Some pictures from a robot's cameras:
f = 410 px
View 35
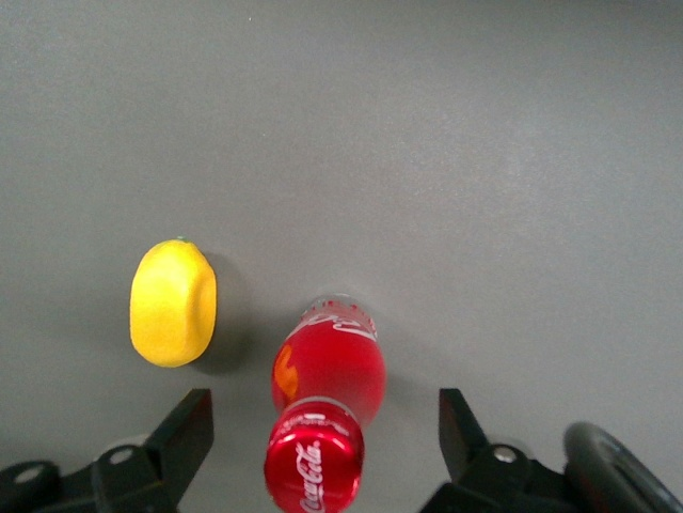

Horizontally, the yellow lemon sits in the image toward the left.
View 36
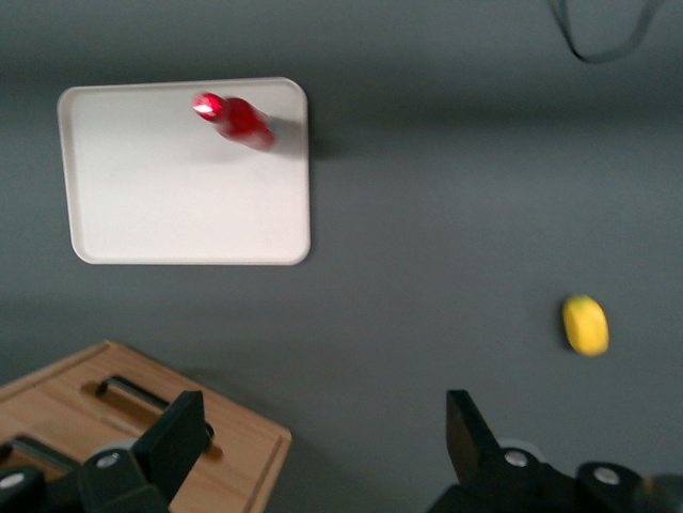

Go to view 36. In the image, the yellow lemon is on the right.
